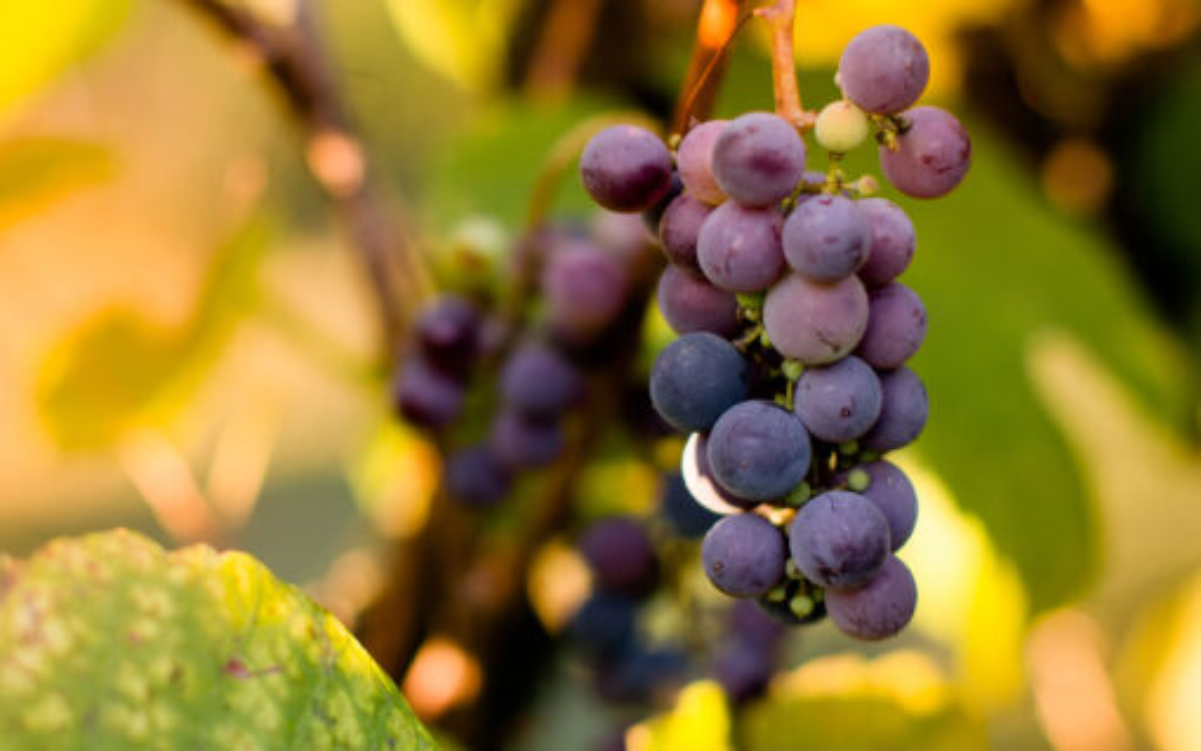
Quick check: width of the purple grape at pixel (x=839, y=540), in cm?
1.6 centimetres
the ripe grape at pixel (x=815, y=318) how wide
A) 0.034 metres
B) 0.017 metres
B
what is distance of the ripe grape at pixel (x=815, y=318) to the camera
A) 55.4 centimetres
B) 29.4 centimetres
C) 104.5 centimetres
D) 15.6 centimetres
B
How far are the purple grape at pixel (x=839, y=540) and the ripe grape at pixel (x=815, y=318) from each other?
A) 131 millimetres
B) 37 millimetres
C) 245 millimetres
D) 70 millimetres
B
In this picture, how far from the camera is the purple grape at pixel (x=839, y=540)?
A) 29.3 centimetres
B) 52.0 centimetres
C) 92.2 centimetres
A
